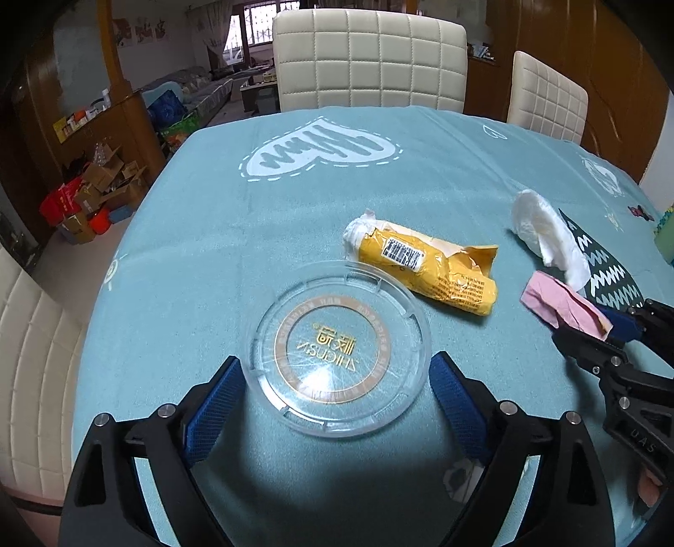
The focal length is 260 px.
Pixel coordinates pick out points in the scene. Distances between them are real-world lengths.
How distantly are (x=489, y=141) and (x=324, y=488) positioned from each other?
411 millimetres

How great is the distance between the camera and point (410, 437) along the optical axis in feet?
0.32

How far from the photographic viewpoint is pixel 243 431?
10.0cm

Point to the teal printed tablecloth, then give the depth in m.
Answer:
(295, 211), 0.181 m

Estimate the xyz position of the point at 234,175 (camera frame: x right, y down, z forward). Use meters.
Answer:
(-0.098, -0.106, 0.218)

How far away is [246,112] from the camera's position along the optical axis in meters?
2.44

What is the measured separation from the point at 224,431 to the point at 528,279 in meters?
0.20

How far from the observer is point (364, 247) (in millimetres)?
129

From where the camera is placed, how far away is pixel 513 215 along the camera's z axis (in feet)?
0.51

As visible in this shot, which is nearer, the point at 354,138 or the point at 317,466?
the point at 317,466

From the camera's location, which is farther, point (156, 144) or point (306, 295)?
point (156, 144)

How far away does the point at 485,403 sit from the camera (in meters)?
0.07

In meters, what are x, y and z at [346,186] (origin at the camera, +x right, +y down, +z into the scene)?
(0.008, -0.080, 0.198)

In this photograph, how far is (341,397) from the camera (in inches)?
4.29

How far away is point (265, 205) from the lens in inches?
7.38

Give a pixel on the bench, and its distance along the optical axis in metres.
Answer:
(211, 236), 0.170 metres

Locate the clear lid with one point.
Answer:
(341, 349)

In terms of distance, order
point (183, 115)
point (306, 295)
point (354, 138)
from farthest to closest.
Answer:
point (183, 115), point (354, 138), point (306, 295)

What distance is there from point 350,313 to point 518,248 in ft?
0.46

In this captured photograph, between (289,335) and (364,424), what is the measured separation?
57 millimetres
